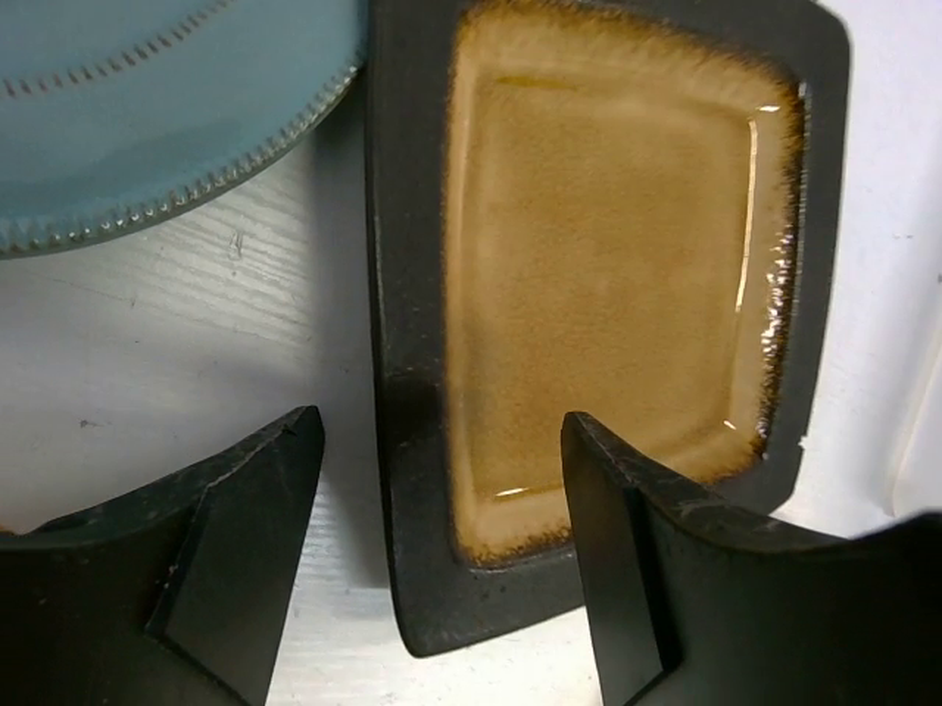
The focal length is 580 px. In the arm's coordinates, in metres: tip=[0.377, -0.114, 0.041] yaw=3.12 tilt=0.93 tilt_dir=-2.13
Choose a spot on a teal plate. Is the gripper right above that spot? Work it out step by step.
Teal plate: at (133, 103)
Spot straight below the gripper: (437, 423)
Offset right in the picture ≈ -0.065 m
Offset up in the picture ≈ 0.071 m
Picture right, in the arm's axes = (cos(yaw), sin(yaw)) = (cos(3.12), sin(3.12)) = (-1.000, 0.022)
Picture up, in the arm's axes = (-sin(yaw), cos(yaw)) = (-0.022, -1.000)
Move = offset right × picture right + offset up × picture up = -0.065 × (-1.000, 0.022) + 0.071 × (-0.022, -1.000) = (0.063, -0.072) m
Target = tip + move = (0.377, -0.114) + (0.063, -0.072) = (0.440, -0.186) m
Distance to move = √(0.063² + (-0.072)²) = 0.096 m
Lined up (within 0.02 m)? 0.096 ≥ 0.02, so no
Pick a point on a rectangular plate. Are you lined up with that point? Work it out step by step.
Rectangular plate: at (604, 280)
Spot straight below the gripper: (437, 423)
Offset right in the picture ≈ 0.071 m
Offset up in the picture ≈ 0.037 m
Picture right, in the arm's axes = (cos(yaw), sin(yaw)) = (cos(3.12), sin(3.12)) = (-1.000, 0.022)
Picture up, in the arm's axes = (-sin(yaw), cos(yaw)) = (-0.022, -1.000)
Move = offset right × picture right + offset up × picture up = 0.071 × (-1.000, 0.022) + 0.037 × (-0.022, -1.000) = (-0.072, -0.035) m
Target = tip + move = (0.377, -0.114) + (-0.072, -0.035) = (0.305, -0.149) m
Distance to move = √((-0.072)² + (-0.035)²) = 0.080 m
Lined up (within 0.02 m)? 0.080 ≥ 0.02, so no
